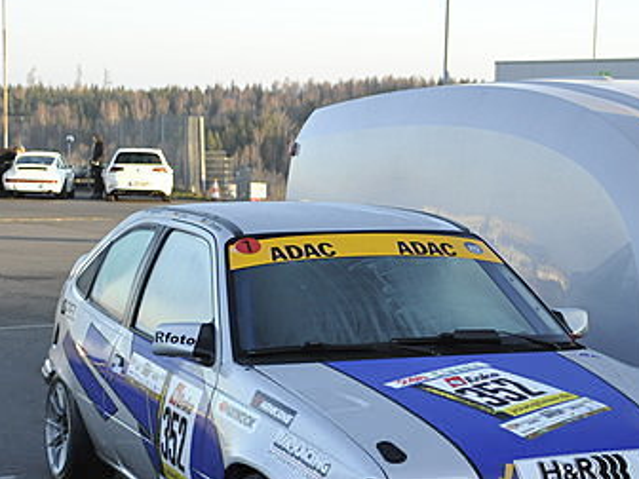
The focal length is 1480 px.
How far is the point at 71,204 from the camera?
39.7 metres

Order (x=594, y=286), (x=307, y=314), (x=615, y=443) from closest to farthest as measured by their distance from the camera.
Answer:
(x=615, y=443), (x=307, y=314), (x=594, y=286)

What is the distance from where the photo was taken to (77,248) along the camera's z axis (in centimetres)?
2426

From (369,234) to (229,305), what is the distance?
81cm

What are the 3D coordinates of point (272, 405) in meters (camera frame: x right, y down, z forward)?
(-0.17, 0.60, 5.35)

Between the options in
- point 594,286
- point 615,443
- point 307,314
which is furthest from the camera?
point 594,286

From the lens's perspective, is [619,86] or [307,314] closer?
[307,314]

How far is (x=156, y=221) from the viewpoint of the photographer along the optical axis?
7123 millimetres

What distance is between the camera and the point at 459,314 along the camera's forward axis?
20.3 ft

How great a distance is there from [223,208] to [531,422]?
2.25 metres

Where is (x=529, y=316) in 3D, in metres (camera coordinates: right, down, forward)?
(0.91, 0.33, 6.35)

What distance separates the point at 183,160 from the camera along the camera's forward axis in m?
56.5

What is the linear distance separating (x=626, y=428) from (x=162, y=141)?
55.8 metres

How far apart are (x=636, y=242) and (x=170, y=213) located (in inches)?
91.9

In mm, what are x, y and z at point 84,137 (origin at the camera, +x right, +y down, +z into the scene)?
(-11961, -5151, 77088)

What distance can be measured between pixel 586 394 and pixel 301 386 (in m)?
1.07

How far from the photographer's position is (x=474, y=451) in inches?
194

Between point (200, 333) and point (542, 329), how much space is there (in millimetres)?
1490

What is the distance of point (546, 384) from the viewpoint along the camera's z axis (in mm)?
5542

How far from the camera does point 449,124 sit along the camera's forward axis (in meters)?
8.97

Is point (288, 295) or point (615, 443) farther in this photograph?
point (288, 295)

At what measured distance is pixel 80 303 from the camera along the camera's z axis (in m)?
7.57
